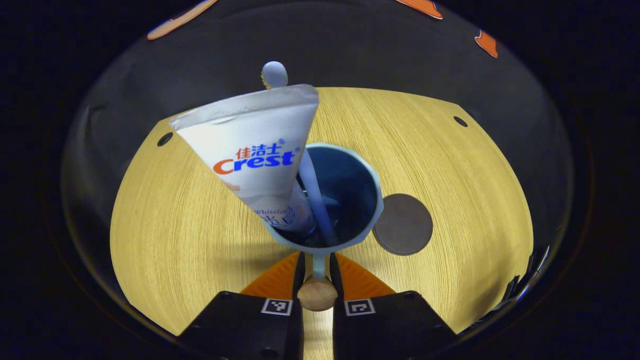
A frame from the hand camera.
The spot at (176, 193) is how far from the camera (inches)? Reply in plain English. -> Seen from the camera, the spot at (176, 193) lies at a depth of 10.2in.
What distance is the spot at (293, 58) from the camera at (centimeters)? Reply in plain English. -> The depth of the spot at (293, 58) is 28.9cm.
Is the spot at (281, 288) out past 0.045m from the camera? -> yes
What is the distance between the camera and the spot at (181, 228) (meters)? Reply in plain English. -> In this image, the depth of the spot at (181, 228) is roughly 0.221m.
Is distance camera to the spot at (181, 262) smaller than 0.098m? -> no
